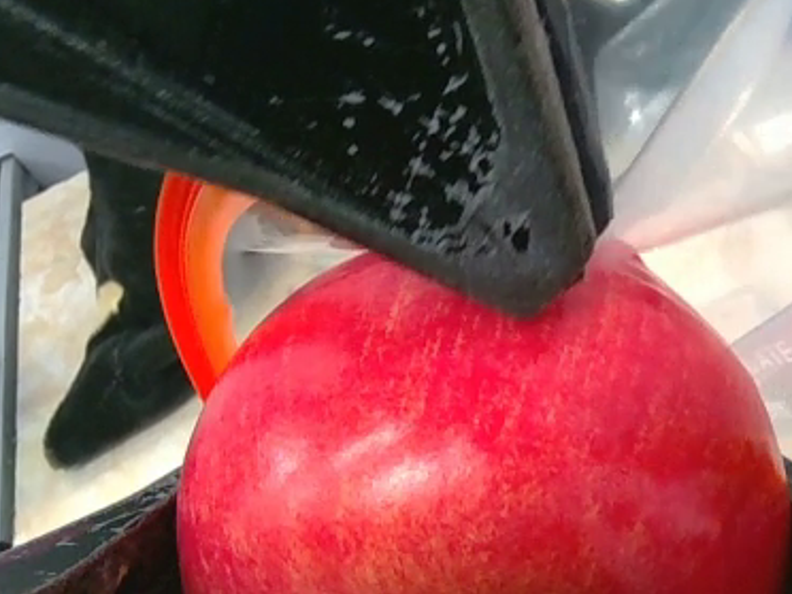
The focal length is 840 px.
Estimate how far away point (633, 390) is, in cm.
8.7
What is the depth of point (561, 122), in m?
0.070
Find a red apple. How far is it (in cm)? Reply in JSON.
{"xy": [424, 475], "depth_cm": 8.1}
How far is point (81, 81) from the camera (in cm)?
6.6
